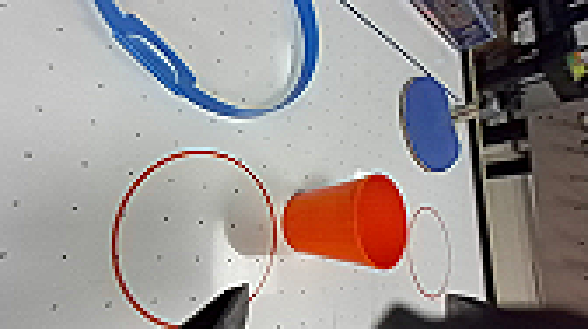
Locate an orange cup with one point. (x=344, y=222)
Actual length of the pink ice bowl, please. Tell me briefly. There isn't a pink ice bowl in this view.
